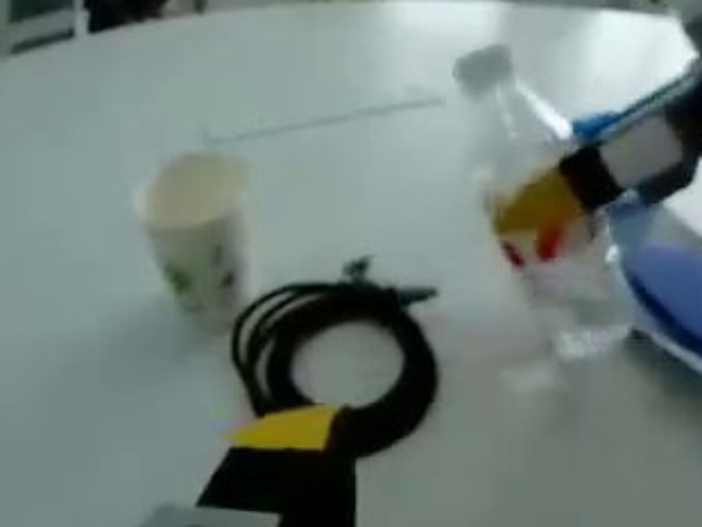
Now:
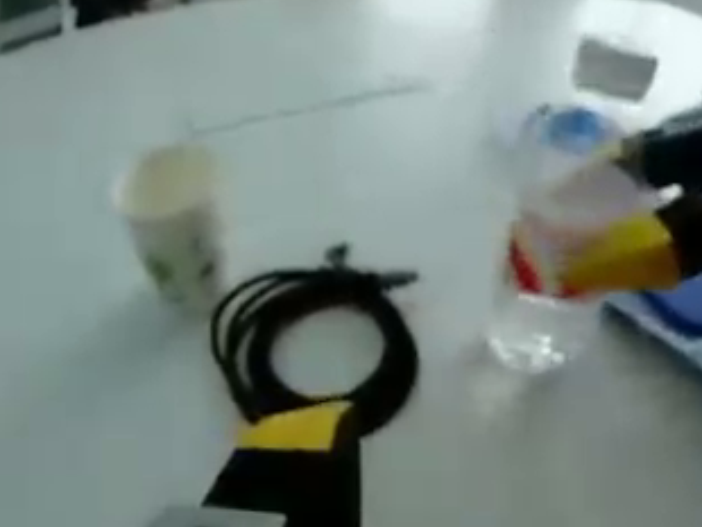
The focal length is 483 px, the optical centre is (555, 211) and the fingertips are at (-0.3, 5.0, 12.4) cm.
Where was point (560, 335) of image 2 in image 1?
[578, 354]
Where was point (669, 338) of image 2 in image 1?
[683, 356]
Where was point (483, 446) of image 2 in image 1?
[501, 459]
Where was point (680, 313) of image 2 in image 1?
[692, 330]
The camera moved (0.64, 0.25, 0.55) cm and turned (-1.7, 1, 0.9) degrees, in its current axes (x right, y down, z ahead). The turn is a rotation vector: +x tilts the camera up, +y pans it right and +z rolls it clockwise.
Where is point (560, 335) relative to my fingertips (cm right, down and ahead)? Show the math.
Same point in image 1: (578, 354)
Lens distortion: too large to triangulate
Estimated depth ≈ 23.0 cm
Right of the camera ≈ 0.2 cm
Down from the camera ≈ 6.1 cm
Offset = (right, down, depth) − fingertips = (0.2, 6.1, 23.0) − (-0.3, 5.0, 12.4) = (0.5, 1.1, 10.6) cm
Would closing now pinch that exact spot? no
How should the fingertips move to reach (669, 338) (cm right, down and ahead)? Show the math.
Same point in image 1: (683, 356)
Lens distortion: small
With the camera's turn undone = (683, 356) rotated by (1.7, -1, -0.9) degrees = (675, 338)
Disparity in x = 675 − 669 = 6 px, too small to triangulate
Estimated depth ≈ 28.0 cm
Right of the camera ≈ 6.9 cm
Down from the camera ≈ 7.7 cm
Offset = (right, down, depth) − fingertips = (6.9, 7.7, 28.0) − (-0.3, 5.0, 12.4) = (7.2, 2.7, 15.6) cm
Would closing now pinch that exact spot? no
